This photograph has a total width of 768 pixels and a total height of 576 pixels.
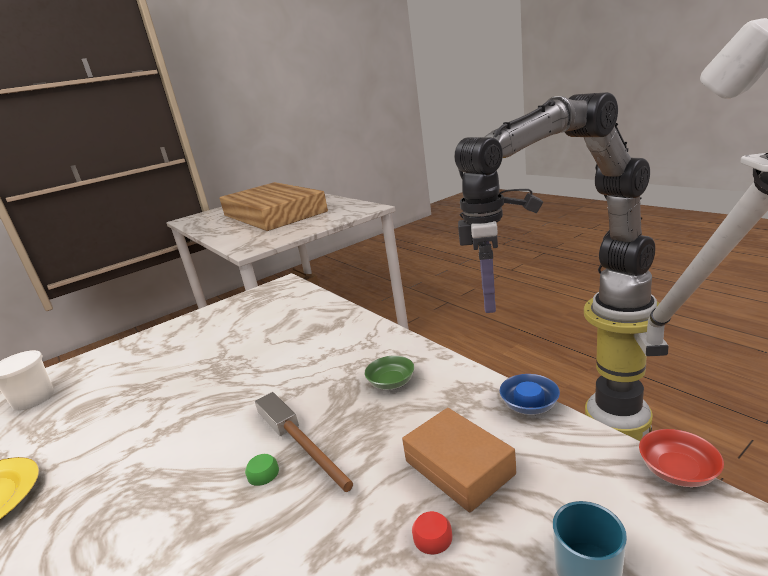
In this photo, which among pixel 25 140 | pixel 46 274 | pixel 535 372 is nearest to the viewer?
pixel 535 372

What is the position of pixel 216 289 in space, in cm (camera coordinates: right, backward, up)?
(-137.9, -400.7, -1.2)

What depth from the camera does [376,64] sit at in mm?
4391

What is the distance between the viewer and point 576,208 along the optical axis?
184.50 inches

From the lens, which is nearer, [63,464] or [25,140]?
[63,464]

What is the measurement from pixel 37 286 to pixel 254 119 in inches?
77.06

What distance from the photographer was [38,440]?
0.975 metres

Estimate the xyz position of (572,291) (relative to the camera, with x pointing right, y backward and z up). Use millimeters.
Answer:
(1222, -3156, -23)

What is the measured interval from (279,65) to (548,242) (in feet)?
8.508

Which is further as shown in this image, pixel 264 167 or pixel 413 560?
pixel 264 167

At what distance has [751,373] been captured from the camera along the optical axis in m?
2.187

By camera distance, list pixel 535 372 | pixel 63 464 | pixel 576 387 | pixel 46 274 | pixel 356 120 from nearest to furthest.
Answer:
pixel 63 464
pixel 576 387
pixel 535 372
pixel 46 274
pixel 356 120

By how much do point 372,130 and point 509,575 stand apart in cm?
435.6

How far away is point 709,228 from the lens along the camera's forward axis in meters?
3.757

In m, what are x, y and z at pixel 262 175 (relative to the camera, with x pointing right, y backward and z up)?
(-1.000, -4.006, 0.926)

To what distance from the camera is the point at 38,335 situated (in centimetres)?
333.3

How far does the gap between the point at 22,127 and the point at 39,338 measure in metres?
1.481

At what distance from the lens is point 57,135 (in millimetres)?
2693

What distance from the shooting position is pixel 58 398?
3.649ft

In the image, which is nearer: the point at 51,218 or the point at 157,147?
the point at 51,218

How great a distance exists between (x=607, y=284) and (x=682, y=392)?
137.4 cm

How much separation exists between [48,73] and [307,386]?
2.659 metres

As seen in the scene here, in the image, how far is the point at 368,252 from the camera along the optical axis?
4.435 metres
